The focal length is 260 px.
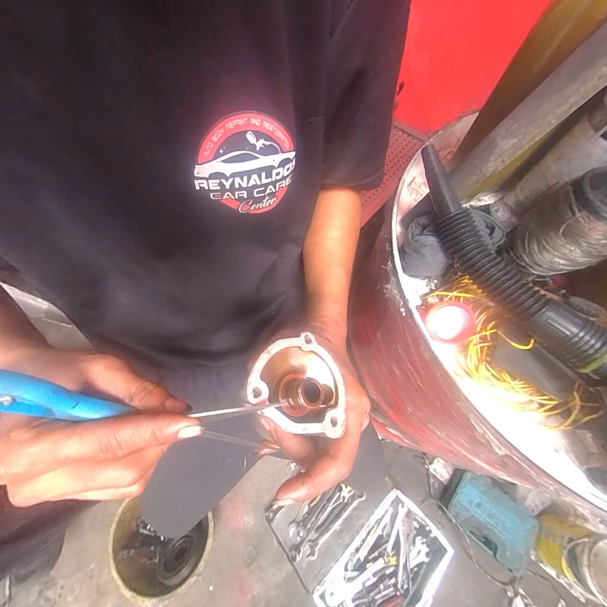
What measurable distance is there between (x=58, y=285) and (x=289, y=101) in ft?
0.76

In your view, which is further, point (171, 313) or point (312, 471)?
point (171, 313)

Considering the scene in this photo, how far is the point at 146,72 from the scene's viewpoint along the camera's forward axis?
0.14 metres

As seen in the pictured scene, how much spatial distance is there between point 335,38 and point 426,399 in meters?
0.38

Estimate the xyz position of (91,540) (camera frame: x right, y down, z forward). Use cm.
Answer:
(-73.5, 82.1, 88.2)

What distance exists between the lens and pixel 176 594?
748 mm

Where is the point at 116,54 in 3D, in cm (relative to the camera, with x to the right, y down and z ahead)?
(-9.3, -12.5, 12.7)

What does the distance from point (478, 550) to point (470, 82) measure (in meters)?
1.45

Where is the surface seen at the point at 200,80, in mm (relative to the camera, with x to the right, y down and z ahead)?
(-58, -127, 145)

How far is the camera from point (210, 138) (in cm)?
16.6

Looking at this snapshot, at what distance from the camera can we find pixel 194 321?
27.3cm

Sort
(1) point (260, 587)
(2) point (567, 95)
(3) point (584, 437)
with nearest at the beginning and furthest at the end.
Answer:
(2) point (567, 95) → (3) point (584, 437) → (1) point (260, 587)

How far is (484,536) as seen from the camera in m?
0.90

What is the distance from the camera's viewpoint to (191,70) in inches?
5.54

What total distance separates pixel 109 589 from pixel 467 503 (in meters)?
1.26

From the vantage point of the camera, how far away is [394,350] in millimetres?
369

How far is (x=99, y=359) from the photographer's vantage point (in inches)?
6.58

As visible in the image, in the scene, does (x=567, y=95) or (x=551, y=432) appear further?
(x=551, y=432)

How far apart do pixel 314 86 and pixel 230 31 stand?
0.185 feet

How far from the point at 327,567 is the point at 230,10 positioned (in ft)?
3.92

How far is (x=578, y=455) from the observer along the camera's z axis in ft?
0.80

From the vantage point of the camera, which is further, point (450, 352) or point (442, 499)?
point (442, 499)

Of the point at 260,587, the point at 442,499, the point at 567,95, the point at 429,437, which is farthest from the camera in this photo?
the point at 442,499
